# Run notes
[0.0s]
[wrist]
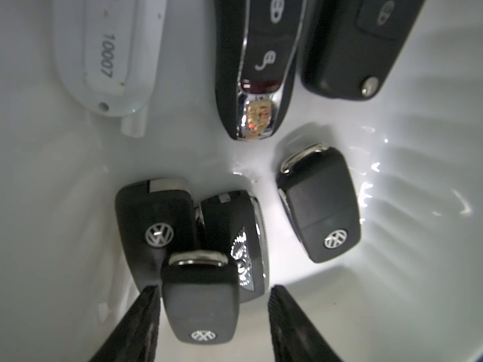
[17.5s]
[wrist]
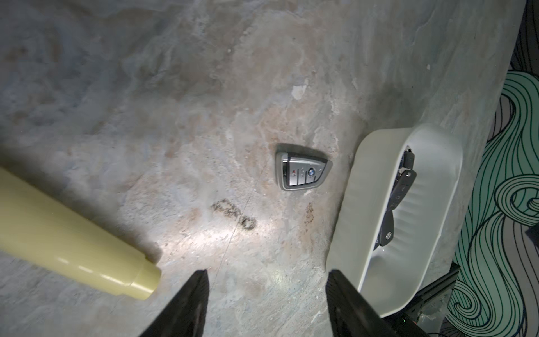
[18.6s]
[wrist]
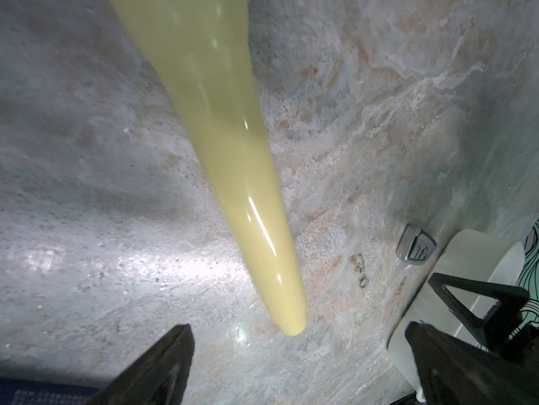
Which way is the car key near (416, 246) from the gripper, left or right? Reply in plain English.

Confirmed: right.

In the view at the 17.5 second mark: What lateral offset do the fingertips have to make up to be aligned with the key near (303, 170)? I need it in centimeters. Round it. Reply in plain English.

Estimate: 4 cm to the right.

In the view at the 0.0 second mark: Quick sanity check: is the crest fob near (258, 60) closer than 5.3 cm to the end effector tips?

Nope.

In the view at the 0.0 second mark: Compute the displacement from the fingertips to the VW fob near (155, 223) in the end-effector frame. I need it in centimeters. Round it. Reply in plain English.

3 cm to the left, 3 cm up and 1 cm forward, relative to the hand.

